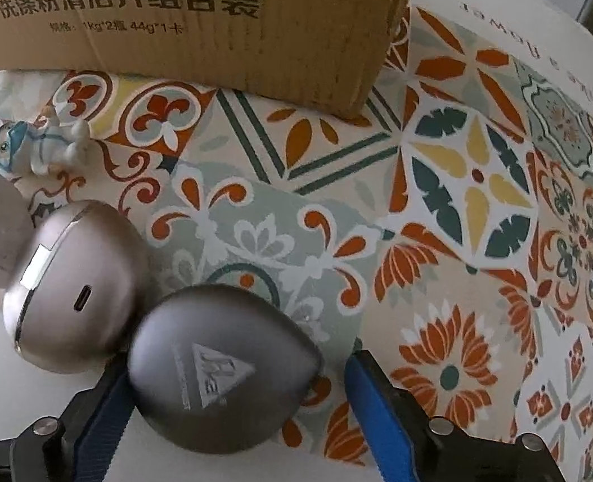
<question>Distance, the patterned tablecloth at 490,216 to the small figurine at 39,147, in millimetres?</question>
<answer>210</answer>
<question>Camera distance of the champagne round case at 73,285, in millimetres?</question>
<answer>89</answer>
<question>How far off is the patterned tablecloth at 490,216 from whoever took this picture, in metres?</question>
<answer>0.153</answer>
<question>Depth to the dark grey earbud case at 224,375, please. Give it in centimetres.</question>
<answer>8.9</answer>
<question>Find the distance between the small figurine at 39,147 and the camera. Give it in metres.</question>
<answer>0.114</answer>
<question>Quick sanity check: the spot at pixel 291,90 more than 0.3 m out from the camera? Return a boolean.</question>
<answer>false</answer>
